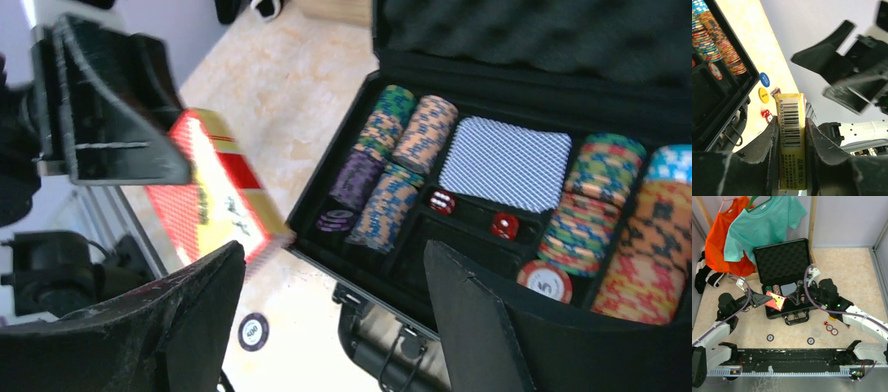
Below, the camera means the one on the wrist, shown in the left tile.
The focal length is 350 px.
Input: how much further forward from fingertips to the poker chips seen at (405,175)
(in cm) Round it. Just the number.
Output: 14
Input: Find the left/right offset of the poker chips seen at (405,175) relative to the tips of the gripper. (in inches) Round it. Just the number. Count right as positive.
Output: 2
